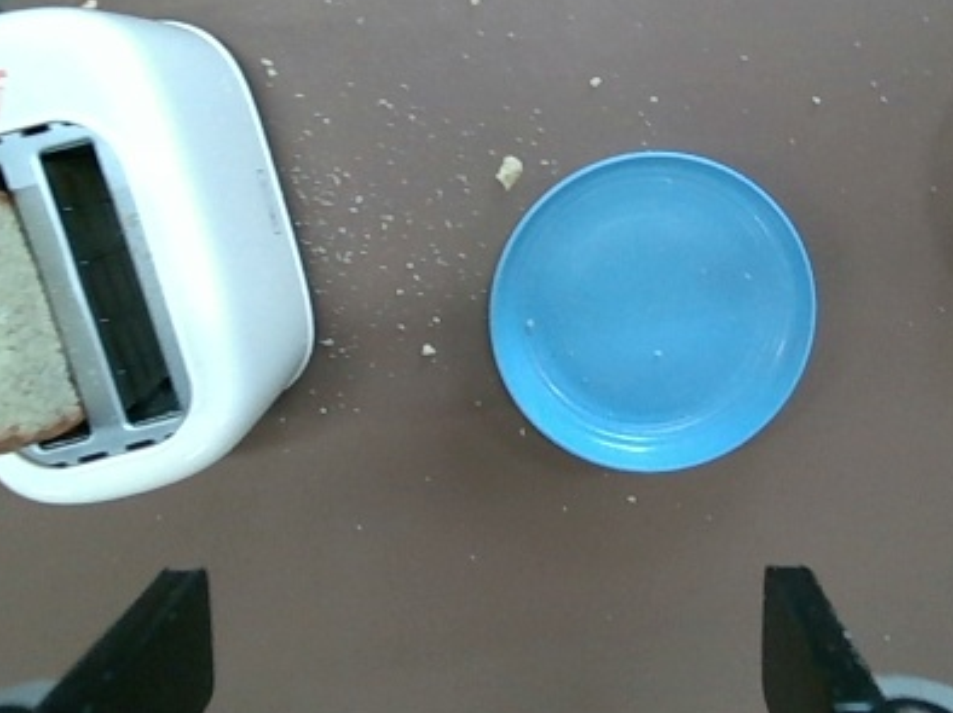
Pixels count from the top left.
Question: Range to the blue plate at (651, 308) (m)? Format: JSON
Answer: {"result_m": 0.582}

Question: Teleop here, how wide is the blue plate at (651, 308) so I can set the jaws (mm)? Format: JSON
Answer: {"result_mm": 196}

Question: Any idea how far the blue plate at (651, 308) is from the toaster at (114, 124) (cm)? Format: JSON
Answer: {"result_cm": 32.3}

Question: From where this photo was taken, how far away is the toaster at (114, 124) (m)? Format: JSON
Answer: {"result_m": 0.399}

